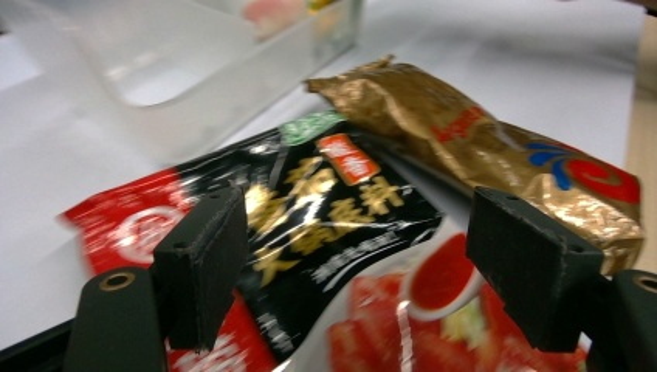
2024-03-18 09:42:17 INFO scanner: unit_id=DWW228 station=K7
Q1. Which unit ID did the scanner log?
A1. The scanner logged unit ID DWW228.

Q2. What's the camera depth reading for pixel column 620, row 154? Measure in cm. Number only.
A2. 22.6

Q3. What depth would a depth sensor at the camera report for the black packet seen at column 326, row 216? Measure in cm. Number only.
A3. 15.8

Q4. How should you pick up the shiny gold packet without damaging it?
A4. I should grip it gently across its middle, so the wrapper doesn't tear and the contents aren't crushed.

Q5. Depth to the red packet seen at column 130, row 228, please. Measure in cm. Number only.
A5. 14.5

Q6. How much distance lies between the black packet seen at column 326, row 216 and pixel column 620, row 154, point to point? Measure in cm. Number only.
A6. 21.3

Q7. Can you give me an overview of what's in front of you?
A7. Several food-style packets are lying on a pale tabletop between my gripper's two dark fingers, and some of them have Chinese-style writing. A translucent plastic container with a few colourful things in it sits behind them.

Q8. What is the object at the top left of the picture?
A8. It's a translucent, whitish plastic container.

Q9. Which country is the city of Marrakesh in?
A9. Marrakesh is in Morocco.

